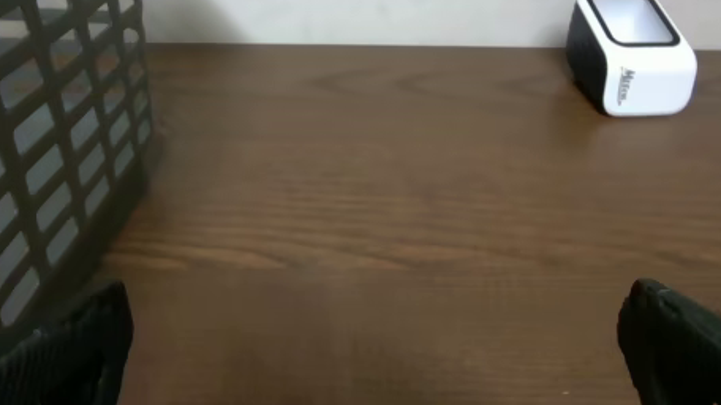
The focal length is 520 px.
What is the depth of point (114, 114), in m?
0.309
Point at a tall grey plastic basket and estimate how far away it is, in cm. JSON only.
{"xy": [7, 78], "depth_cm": 22.6}
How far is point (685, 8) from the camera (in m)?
0.597
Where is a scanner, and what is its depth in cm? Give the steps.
Position in the image: (630, 49)
Edges: (565, 52), (694, 52)
Size in pixels = 694 - 565 = 129 px
Actual size ≈ 12.2 cm
Depth = focal length * actual size / size in pixels = 520 * 12.2 / 129 = 49.2 cm
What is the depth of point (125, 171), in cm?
33.4
